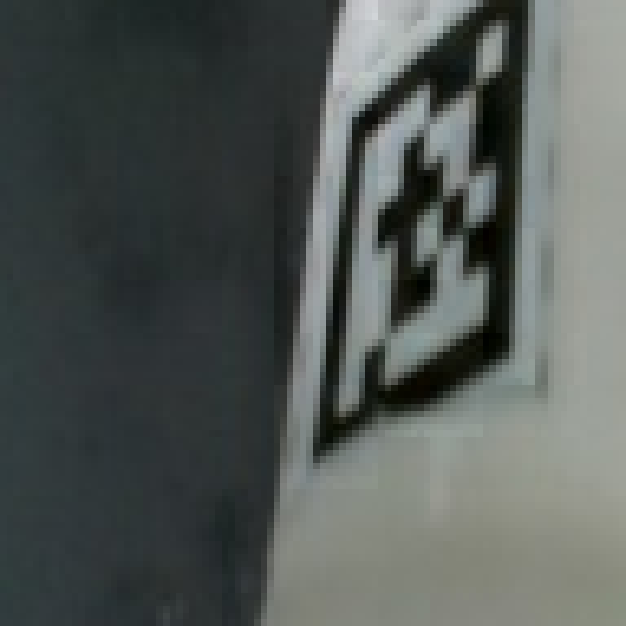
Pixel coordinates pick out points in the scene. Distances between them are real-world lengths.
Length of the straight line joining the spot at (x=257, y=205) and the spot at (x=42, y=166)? approx 4 cm
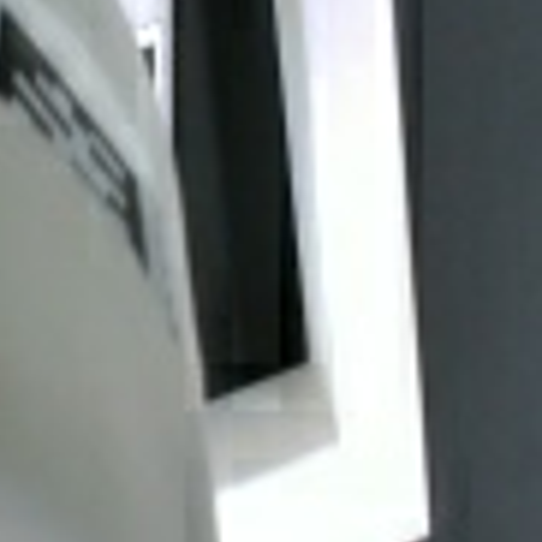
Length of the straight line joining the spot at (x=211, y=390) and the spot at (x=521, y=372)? approx 8 cm
